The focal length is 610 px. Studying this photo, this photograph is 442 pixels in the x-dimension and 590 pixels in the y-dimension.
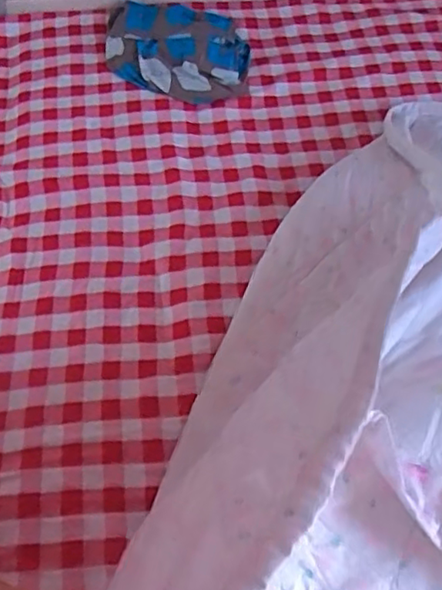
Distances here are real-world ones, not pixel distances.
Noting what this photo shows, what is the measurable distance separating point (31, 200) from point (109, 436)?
1.276 feet

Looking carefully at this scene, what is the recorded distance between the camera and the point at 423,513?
63.9 cm

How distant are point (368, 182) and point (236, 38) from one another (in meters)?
0.408

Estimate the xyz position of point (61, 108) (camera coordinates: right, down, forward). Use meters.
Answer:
(-0.272, -0.319, 0.992)

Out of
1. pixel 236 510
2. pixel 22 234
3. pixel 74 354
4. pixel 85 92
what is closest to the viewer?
pixel 236 510

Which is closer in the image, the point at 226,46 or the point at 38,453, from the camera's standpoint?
the point at 38,453

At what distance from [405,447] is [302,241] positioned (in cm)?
28.4

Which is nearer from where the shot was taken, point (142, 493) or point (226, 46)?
point (142, 493)

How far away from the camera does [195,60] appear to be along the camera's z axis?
1.029m

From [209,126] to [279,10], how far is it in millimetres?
319

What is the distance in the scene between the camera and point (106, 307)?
0.851 meters

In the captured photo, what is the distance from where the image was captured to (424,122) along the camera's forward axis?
0.995 meters

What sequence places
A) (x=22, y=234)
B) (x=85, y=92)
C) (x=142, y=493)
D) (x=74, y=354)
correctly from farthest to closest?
(x=85, y=92)
(x=22, y=234)
(x=74, y=354)
(x=142, y=493)

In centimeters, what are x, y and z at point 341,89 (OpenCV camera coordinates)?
(21.1, -36.3, 105.1)

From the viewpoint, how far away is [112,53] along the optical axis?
3.450 ft

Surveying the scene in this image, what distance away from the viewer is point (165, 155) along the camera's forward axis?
3.125 ft

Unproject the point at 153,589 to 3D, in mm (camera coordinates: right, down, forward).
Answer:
(-44, 182, 410)

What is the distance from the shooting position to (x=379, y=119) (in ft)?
3.370

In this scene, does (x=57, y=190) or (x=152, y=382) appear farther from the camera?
(x=57, y=190)

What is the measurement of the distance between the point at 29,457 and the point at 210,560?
1.286ft

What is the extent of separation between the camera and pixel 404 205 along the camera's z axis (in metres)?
0.875

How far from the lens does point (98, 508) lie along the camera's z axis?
0.730 m

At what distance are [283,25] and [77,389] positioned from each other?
0.782 meters
